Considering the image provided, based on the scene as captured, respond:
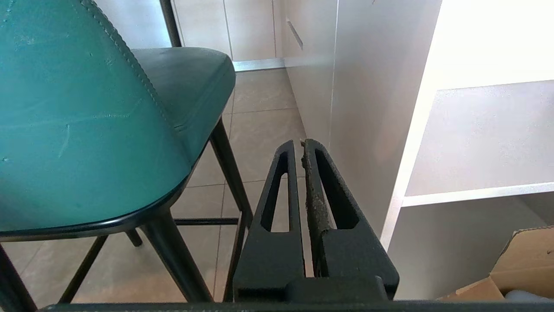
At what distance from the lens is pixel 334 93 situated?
657 mm

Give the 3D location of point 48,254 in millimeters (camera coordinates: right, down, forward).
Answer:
(-756, 317, 907)

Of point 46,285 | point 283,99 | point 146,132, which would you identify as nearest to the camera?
point 146,132

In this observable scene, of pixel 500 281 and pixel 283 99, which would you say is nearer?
pixel 500 281

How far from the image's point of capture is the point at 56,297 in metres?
0.788

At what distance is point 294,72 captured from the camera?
145.2 centimetres

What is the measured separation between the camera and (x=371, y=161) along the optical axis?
0.447 m

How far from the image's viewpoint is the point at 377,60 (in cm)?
38.7

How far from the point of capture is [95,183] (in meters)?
0.248

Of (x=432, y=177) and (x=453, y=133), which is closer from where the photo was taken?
(x=432, y=177)

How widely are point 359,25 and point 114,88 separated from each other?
1.255 ft

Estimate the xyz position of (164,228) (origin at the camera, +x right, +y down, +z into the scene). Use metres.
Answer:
(-0.152, 0.094, 0.371)

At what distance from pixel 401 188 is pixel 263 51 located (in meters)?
1.863

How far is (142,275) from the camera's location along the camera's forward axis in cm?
83.1

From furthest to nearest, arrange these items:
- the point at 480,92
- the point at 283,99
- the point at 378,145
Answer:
1. the point at 283,99
2. the point at 480,92
3. the point at 378,145

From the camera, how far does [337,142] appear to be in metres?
0.659

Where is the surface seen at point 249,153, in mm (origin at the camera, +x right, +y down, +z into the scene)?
(-136, -18, 1291)

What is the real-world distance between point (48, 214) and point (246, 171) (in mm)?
932

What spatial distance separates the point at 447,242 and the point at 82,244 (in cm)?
111.7

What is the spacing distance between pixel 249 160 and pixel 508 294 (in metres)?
0.954

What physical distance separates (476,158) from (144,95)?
489 mm

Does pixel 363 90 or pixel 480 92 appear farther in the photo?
pixel 480 92

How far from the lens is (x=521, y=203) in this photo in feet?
2.582
